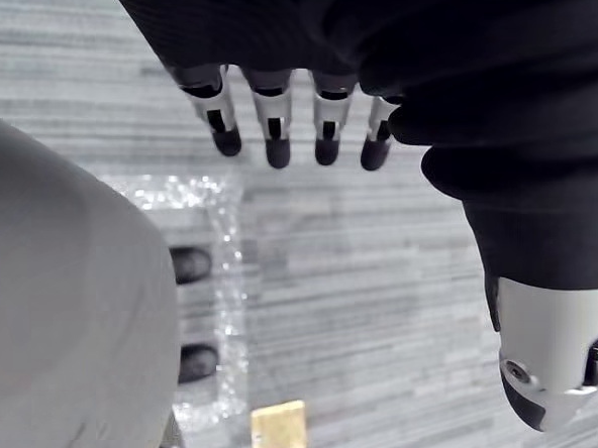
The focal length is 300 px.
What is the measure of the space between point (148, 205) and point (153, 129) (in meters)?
0.140

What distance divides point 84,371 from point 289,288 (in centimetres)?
55.5

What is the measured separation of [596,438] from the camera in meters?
0.923

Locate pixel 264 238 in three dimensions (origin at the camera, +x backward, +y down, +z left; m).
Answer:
(-0.624, 0.031, 0.073)

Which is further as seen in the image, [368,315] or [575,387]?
[368,315]

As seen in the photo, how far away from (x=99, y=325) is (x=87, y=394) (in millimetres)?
20

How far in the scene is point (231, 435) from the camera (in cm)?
59.9

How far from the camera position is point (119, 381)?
0.334 ft

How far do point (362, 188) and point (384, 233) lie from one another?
119mm

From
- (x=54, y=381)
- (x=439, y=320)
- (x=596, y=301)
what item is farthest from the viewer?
(x=439, y=320)

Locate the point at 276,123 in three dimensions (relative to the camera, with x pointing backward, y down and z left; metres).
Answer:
(-0.137, -0.044, 0.010)

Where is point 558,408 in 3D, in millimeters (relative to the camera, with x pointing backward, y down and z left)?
(-84, 53, -74)

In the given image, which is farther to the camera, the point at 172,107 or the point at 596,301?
the point at 172,107

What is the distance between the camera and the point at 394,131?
7.0 centimetres

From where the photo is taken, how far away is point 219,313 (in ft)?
1.944

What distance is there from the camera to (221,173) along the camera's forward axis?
0.603m

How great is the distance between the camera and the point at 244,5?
0.206 feet

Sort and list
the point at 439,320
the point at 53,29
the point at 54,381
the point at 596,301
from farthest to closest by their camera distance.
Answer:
the point at 439,320
the point at 53,29
the point at 54,381
the point at 596,301

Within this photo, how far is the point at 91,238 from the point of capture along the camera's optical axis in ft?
0.329

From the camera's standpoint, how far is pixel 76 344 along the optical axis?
8.9 centimetres

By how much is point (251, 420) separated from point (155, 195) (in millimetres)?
493

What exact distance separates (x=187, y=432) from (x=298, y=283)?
0.360 m
